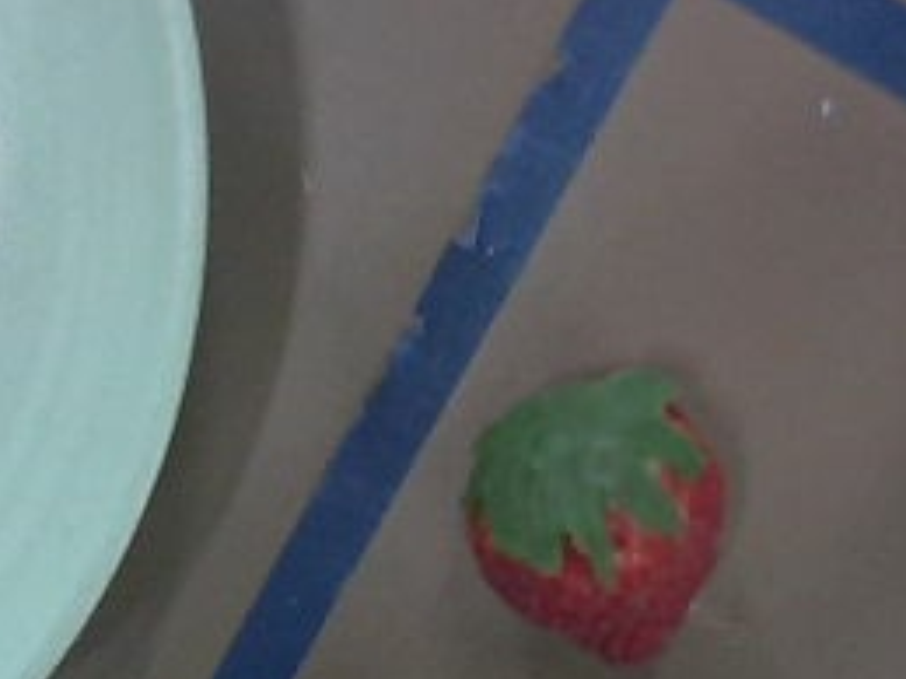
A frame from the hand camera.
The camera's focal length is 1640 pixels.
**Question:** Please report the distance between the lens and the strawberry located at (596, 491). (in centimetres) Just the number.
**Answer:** 18.6

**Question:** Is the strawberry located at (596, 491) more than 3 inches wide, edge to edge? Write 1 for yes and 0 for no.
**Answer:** 0

